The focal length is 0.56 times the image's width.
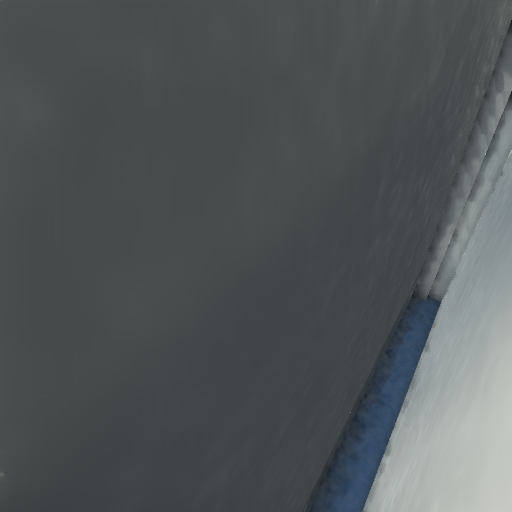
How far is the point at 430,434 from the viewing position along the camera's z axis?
0.532m

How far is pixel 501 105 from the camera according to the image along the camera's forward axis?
144.8 centimetres

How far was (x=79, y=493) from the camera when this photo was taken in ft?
0.540

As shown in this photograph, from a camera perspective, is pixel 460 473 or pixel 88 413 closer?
pixel 88 413

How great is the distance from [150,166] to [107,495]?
0.658 ft

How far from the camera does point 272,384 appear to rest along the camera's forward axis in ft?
1.198

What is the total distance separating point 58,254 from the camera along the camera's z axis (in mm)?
113

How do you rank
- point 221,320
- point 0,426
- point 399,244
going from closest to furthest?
1. point 0,426
2. point 221,320
3. point 399,244

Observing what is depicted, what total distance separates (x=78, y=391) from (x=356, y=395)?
1.459m

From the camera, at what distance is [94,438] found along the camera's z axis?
0.524ft

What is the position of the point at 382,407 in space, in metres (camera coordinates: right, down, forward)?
(0.744, 0.891, 1.750)

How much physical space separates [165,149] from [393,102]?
35.2cm

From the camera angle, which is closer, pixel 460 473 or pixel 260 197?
pixel 260 197

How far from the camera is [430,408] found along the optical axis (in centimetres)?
65.4

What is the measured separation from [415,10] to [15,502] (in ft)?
1.689

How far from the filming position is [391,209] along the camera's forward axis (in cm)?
58.8

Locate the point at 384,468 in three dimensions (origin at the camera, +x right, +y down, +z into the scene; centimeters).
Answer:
(50.8, 84.0, 117.6)

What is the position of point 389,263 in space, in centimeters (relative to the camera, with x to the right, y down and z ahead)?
(36.3, 2.0, 80.9)

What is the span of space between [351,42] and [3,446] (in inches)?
12.93

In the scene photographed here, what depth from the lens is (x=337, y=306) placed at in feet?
1.636

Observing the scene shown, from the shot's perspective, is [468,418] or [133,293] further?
[468,418]

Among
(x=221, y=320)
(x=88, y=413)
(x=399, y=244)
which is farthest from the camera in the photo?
(x=399, y=244)

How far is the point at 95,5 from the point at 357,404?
184.5cm
